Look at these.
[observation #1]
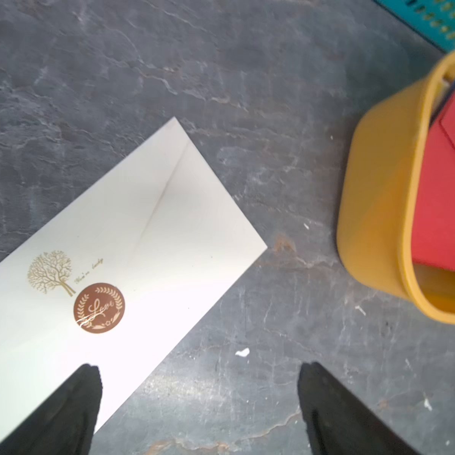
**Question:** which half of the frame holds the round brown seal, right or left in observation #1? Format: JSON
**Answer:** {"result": "left"}

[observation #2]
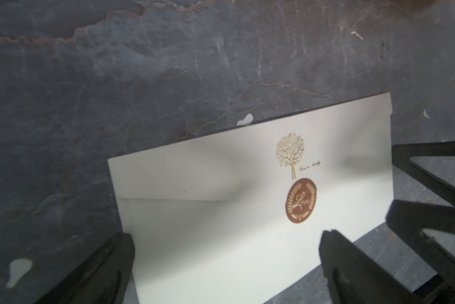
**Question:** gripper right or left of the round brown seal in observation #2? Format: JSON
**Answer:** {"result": "left"}

